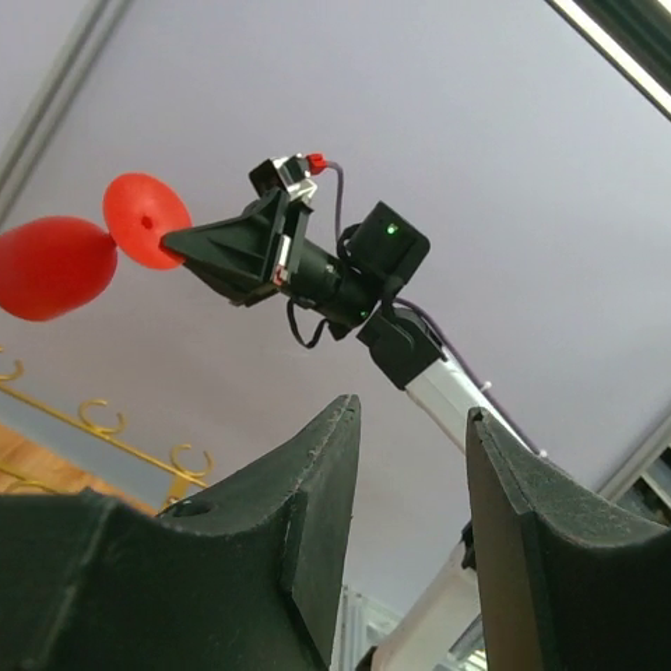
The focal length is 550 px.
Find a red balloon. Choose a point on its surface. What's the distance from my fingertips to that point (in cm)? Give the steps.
Where the fingertips would meet: pixel (409, 408), depth ≈ 14.9 cm
Red balloon: pixel (48, 266), depth ≈ 42.1 cm
Ahead = object depth - fingertip depth = 42.1 - 14.9 = 27.2 cm
Right of the fingertips ≈ -28.4 cm
Down from the fingertips ≈ -7.6 cm
Straight-line distance = sqrt(ahead^2 + right^2 + down^2) = sqrt(27.2^2 + (-28.4)^2 + (-7.6)^2) = 40.1 cm
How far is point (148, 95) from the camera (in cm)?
73.2
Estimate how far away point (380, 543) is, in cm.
96.3
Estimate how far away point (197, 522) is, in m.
0.040
